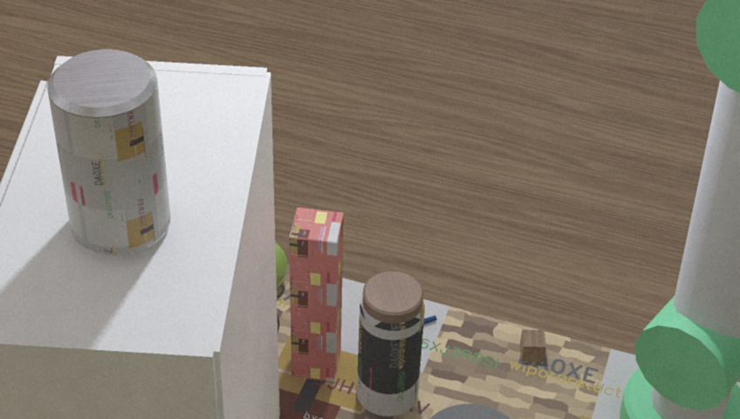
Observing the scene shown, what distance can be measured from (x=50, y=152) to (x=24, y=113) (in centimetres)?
170.4

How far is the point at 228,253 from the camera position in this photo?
88.3cm

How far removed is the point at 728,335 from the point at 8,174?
2.042ft

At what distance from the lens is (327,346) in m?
1.303

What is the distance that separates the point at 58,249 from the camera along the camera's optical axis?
88.1cm

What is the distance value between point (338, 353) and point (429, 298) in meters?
0.934

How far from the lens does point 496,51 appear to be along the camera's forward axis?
109.73 inches

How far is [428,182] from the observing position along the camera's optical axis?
2.480m

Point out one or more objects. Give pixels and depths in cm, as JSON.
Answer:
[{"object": "box", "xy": [316, 292], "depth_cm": 125.5}, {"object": "cube", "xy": [532, 346], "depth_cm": 135.0}]

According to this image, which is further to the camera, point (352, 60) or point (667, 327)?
point (352, 60)

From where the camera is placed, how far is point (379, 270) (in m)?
2.308

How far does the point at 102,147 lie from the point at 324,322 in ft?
1.654

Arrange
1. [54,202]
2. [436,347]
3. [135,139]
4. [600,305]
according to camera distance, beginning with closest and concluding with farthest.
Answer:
[135,139] < [54,202] < [436,347] < [600,305]

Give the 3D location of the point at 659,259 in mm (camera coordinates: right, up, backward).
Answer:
(502, -87, -2347)

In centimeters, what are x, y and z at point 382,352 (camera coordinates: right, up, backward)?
(1.2, -13.1, -124.0)

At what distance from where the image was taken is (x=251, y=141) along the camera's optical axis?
96.7cm

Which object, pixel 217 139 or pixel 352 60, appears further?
pixel 352 60

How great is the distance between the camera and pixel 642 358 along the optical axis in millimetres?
1220
